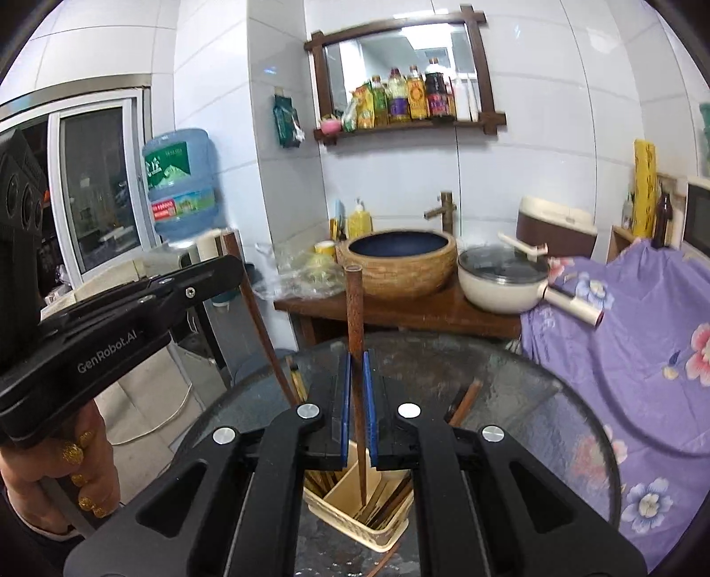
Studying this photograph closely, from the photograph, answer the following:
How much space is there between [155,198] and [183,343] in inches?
23.93

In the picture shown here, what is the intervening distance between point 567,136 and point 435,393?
3.402ft

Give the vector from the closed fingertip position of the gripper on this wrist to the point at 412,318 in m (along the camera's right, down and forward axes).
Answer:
(0.158, 0.054, 0.610)

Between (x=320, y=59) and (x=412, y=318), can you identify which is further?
(x=320, y=59)

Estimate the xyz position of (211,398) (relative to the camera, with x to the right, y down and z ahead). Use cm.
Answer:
(-67.5, 52.6, 107.3)

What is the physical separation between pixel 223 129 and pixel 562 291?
118.6cm

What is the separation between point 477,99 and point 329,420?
1114 mm

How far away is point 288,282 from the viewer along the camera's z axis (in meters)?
0.932

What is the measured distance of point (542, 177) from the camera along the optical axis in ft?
2.643

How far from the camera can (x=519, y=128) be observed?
764 millimetres

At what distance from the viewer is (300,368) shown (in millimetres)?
601

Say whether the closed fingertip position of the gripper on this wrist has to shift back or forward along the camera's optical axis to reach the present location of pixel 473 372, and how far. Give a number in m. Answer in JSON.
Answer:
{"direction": "forward", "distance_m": 0.385}

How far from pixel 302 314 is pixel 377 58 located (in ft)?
3.545

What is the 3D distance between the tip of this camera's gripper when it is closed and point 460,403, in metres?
0.107

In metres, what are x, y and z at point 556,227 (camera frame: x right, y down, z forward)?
(0.619, -0.180, 0.657)

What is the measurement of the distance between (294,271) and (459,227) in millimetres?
666

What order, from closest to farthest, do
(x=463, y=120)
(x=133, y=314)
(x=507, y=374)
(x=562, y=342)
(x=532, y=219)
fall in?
(x=133, y=314), (x=507, y=374), (x=562, y=342), (x=532, y=219), (x=463, y=120)

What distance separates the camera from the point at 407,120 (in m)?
0.855

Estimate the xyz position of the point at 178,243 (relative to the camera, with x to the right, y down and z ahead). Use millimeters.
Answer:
(-626, -151, 815)

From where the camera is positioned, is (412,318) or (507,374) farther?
(412,318)

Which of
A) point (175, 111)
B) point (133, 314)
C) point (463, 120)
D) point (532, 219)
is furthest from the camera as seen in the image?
point (175, 111)

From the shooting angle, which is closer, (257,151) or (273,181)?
(257,151)

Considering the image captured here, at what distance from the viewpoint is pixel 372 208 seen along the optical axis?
45.17 inches

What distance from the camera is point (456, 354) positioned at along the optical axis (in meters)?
0.575

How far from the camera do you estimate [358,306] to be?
110 mm

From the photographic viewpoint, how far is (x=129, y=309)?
0.068 meters

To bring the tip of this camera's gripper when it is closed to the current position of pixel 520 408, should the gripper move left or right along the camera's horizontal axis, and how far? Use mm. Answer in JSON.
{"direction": "right", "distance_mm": 304}
